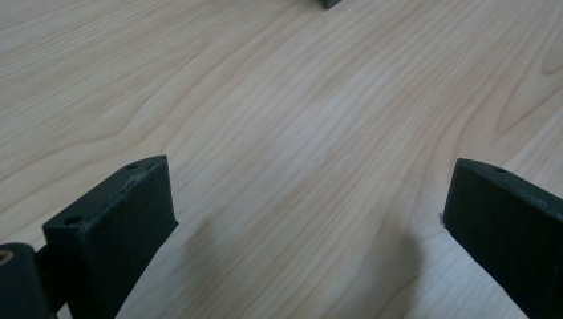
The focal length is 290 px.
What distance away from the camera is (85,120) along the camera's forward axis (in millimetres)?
135

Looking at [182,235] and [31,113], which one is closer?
[182,235]

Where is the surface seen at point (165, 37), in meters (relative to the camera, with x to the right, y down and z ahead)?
(-0.065, -0.068, 0.160)

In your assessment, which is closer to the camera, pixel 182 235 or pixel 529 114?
pixel 182 235

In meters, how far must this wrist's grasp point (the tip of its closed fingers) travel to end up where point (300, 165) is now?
0.012

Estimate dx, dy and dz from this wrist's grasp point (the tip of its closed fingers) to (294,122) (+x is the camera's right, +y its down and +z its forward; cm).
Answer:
(-0.4, -2.5, 2.1)

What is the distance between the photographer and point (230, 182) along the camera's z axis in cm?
12.1

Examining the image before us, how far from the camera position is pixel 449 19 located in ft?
0.538

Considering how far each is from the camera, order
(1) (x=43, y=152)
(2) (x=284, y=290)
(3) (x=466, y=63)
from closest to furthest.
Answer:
(2) (x=284, y=290)
(1) (x=43, y=152)
(3) (x=466, y=63)

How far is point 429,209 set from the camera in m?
0.116

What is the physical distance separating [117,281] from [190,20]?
150mm

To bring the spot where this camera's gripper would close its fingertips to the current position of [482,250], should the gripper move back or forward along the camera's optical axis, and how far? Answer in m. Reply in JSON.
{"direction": "back", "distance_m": 0.036}

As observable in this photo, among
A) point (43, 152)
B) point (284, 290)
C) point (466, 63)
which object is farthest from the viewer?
point (466, 63)

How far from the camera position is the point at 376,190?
119 millimetres

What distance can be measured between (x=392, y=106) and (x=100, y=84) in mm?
146

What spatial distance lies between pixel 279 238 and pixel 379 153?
0.057 m

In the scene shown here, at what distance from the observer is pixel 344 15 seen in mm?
165

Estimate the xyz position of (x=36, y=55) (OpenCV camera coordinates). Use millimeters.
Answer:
(-132, -57, 155)

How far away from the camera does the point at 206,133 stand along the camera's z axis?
0.132 metres

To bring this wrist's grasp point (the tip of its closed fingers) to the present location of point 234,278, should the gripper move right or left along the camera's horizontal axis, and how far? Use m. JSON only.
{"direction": "left", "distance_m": 0.027}

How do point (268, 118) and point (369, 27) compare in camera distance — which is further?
point (369, 27)

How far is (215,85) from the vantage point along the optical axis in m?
0.145

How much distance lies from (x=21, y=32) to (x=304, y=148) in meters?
0.174

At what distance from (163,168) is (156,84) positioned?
8.0 centimetres

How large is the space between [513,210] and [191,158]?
0.366 ft

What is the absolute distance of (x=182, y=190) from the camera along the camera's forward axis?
120 mm

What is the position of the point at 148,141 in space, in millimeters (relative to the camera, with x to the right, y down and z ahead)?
(-60, -8, 130)
